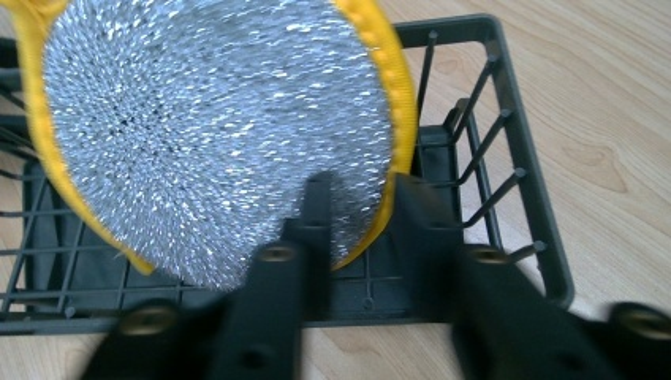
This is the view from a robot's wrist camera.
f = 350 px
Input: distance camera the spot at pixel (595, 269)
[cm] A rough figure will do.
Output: approx. 17 cm
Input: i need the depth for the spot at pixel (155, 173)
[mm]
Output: approx. 91 mm
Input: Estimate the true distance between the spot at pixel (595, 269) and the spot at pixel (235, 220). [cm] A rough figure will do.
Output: approx. 18 cm
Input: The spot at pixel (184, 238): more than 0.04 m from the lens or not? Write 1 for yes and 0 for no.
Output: 1
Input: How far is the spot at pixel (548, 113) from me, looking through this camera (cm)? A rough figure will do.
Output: approx. 21 cm
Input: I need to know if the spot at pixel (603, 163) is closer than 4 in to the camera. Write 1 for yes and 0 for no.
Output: 0
